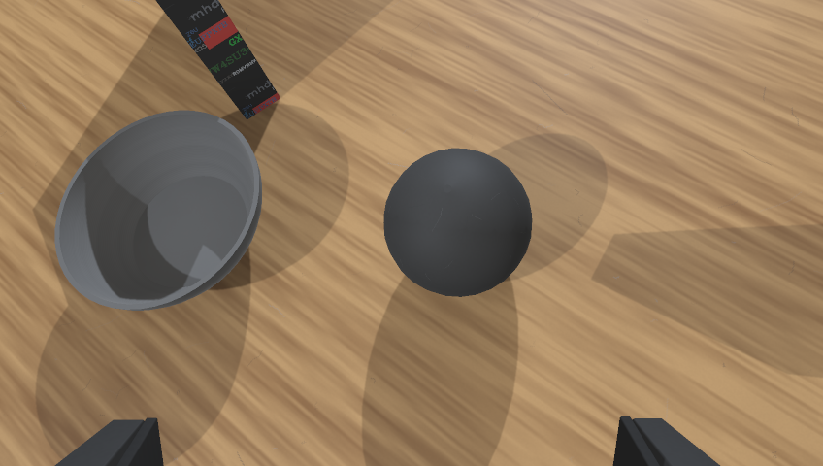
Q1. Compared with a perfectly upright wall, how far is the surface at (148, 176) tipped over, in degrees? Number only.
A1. 37

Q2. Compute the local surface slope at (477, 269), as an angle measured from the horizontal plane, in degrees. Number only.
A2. 64

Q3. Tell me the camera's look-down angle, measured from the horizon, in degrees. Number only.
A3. 64

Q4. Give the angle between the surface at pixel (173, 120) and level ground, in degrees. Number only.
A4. 76

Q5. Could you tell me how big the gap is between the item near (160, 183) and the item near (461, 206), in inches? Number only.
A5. 2.1

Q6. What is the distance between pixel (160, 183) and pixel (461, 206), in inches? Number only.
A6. 6.4

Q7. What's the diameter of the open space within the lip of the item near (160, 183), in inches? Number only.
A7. 3.5

